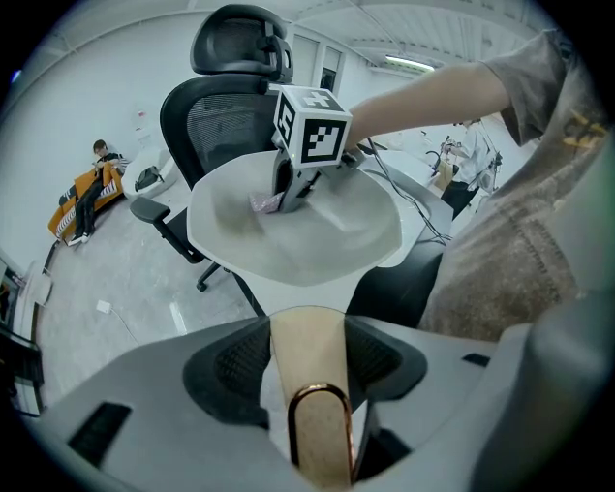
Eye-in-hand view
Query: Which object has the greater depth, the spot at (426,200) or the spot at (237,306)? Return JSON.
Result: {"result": "spot at (237,306)"}
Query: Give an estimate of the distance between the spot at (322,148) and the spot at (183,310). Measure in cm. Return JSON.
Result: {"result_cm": 121.7}
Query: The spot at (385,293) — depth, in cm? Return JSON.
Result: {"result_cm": 22.8}
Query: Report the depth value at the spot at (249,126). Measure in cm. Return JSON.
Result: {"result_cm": 32.0}
